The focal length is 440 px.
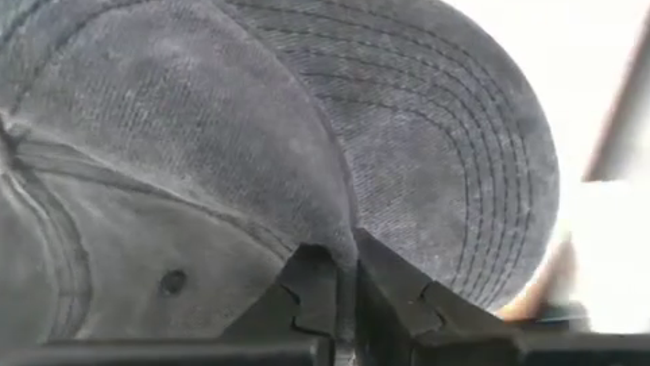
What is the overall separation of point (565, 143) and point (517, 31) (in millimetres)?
75

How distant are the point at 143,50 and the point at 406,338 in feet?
0.259

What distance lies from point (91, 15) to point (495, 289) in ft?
0.449

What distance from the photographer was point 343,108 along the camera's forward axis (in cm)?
11.6

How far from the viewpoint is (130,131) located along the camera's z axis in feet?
0.318

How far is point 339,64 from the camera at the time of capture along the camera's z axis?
11.4 centimetres

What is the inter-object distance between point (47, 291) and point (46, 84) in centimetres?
6.8

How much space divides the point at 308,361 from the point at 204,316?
102 mm

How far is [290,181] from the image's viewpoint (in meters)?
0.098

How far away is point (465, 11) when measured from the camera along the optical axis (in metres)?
0.204

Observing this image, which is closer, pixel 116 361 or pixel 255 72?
pixel 116 361

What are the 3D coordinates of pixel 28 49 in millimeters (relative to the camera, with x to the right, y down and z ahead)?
(-66, -30, 91)

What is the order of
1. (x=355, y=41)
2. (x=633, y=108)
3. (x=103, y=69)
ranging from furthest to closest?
(x=633, y=108) > (x=355, y=41) > (x=103, y=69)

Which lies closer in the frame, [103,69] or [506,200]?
[103,69]

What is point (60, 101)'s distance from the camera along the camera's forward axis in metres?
0.094

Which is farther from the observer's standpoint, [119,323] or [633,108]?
[633,108]

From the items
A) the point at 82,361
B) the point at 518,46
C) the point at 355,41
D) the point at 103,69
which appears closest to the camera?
the point at 82,361

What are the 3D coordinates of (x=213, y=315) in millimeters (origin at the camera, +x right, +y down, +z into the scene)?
(-33, 39, 127)

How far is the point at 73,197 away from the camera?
0.396 ft

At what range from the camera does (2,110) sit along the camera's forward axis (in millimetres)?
95

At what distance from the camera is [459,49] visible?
4.65 inches

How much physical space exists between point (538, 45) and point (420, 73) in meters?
0.130

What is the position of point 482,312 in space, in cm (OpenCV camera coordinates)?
(2.3, 1.9, 6.6)
